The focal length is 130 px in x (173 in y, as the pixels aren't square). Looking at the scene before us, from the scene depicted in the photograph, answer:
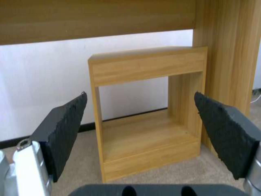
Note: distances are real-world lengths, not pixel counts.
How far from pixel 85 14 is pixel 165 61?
1.514 ft

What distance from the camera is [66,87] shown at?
103.7cm

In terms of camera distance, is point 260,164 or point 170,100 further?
point 170,100

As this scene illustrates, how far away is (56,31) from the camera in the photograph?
700 millimetres

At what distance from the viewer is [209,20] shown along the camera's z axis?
69.7 cm

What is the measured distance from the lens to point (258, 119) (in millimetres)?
989

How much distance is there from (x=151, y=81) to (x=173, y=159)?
55.9 centimetres

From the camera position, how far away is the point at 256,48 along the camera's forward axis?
0.51 m

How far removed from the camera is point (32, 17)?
665 millimetres

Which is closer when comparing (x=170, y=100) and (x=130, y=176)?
(x=130, y=176)

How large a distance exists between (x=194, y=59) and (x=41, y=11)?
2.546 feet

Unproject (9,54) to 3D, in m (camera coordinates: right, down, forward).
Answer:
(-0.831, -0.220, 0.912)

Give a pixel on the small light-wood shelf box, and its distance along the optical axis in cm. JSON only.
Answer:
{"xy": [147, 109], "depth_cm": 119.5}

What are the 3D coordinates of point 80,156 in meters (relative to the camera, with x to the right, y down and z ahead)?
(-0.325, 0.289, 0.874)

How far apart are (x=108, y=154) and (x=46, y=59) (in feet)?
2.32

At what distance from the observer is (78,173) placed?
2.475 ft

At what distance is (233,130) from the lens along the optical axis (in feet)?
0.27

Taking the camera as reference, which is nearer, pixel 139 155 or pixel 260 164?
pixel 260 164
